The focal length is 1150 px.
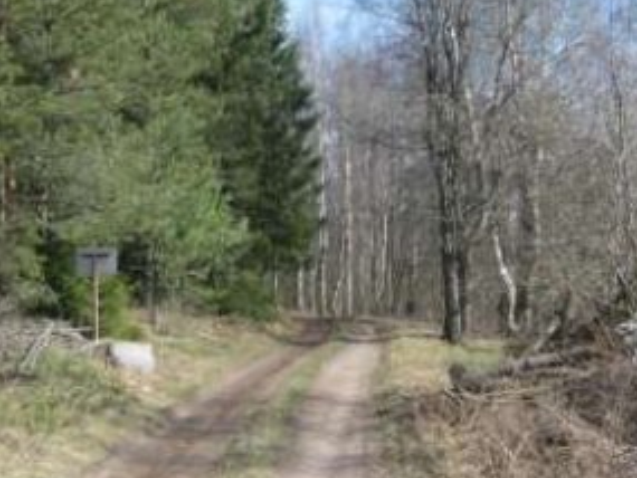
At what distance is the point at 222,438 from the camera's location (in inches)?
614

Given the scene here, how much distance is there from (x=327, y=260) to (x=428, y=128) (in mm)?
27453

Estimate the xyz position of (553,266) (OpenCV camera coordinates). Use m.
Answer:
(4.96, 0.60, 24.80)

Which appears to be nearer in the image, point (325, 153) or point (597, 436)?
point (597, 436)

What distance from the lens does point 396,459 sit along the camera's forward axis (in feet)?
45.2

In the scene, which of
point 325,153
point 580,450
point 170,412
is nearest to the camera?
point 580,450

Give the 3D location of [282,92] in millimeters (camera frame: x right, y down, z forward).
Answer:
(-1298, -5227, 41431)

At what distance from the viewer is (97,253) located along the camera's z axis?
20283mm

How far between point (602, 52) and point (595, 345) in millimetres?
18841

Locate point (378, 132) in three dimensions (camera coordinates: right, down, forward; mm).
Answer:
(1849, -3281, 36051)

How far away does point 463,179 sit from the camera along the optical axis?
33.1m

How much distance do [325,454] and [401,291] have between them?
47.0 m

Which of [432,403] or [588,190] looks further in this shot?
[588,190]

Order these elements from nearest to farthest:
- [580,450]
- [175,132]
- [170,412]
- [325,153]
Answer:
[580,450] → [170,412] → [175,132] → [325,153]

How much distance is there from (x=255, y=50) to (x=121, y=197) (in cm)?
1865

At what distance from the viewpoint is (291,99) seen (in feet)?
138

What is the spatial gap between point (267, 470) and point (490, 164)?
839 inches

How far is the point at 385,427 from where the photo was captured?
1612cm

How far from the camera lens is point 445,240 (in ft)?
113

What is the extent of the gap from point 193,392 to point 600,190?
14.4 metres

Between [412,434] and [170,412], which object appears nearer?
[412,434]

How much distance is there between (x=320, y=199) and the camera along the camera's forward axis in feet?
181

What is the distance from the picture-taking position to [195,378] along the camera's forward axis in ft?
74.9
